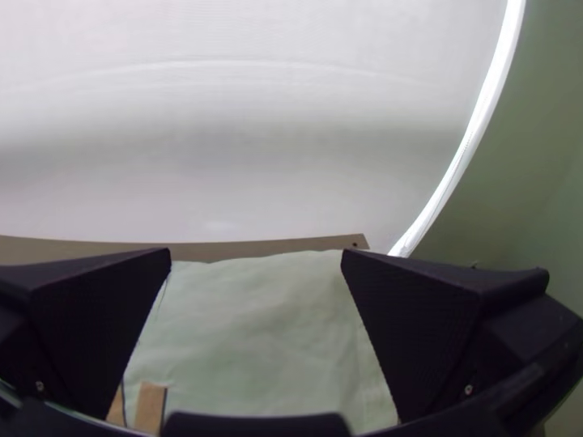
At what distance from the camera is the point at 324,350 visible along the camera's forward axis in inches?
9.19

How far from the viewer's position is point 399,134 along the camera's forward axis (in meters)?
0.42

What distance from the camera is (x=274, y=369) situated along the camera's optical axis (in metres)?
0.22

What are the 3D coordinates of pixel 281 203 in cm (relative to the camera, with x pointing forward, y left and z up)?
(45.7, 1.7, 2.5)

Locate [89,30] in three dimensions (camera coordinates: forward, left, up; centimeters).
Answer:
(18.7, 21.4, 19.9)

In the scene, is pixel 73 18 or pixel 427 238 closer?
pixel 73 18

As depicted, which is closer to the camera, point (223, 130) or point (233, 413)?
point (233, 413)

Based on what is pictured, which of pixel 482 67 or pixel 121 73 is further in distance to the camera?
pixel 482 67

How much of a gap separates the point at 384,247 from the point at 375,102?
0.41 metres

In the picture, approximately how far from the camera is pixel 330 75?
318 mm

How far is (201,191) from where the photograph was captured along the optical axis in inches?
15.58

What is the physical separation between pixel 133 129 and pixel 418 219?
61.9cm

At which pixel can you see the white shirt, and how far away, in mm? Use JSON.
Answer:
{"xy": [248, 324], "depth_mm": 241}

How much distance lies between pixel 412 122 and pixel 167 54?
0.38m

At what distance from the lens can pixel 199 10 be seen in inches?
8.57

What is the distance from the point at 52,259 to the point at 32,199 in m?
0.14

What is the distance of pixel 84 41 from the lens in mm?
194

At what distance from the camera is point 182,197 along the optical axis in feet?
1.29
